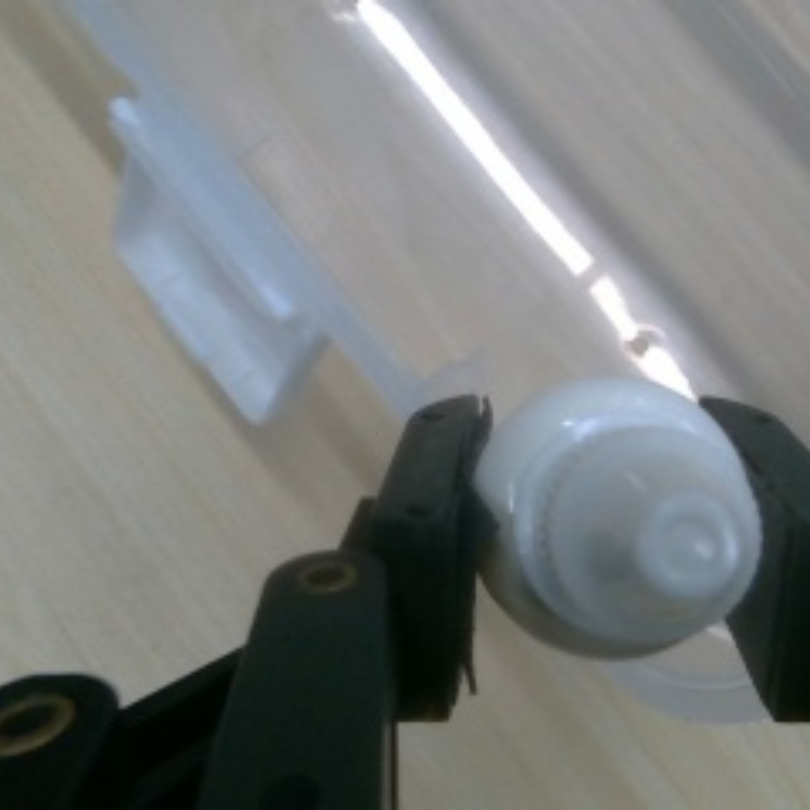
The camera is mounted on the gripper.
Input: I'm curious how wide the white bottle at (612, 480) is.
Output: Maybe 1.0 in.
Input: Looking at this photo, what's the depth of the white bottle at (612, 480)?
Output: 2.9 in.
